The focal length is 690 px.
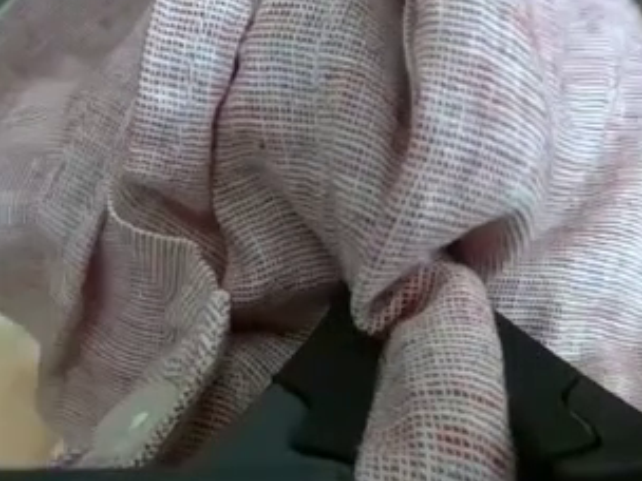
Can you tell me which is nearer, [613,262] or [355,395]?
[355,395]

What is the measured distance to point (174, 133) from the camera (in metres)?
0.104

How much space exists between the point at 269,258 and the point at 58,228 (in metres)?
0.041

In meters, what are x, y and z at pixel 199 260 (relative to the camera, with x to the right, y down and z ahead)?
(-0.019, 0.003, 0.108)

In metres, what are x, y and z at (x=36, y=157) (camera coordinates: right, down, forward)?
(-0.052, -0.016, 0.127)

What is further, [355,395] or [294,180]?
[294,180]

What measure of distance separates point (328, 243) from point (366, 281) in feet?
0.043

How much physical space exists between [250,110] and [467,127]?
0.033 meters

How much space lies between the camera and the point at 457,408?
0.067m

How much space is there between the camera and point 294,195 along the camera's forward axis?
0.100 m

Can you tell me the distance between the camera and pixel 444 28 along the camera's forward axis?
88 millimetres

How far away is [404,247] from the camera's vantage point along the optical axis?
0.286 ft

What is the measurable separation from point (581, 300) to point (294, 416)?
0.064 meters

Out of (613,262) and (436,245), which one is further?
(613,262)

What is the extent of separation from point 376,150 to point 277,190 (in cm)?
1.8

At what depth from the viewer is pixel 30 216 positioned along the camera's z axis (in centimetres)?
12.3

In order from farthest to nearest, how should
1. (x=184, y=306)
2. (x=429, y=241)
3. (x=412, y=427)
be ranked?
(x=184, y=306) > (x=429, y=241) > (x=412, y=427)

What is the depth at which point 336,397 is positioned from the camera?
0.071m

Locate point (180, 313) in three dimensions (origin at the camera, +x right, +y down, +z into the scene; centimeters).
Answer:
(-2.2, 1.2, 11.2)

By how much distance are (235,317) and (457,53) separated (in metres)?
0.053

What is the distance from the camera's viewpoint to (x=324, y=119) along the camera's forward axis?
0.096 meters

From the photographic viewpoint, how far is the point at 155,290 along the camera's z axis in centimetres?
11.4

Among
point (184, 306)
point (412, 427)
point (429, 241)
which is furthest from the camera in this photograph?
point (184, 306)
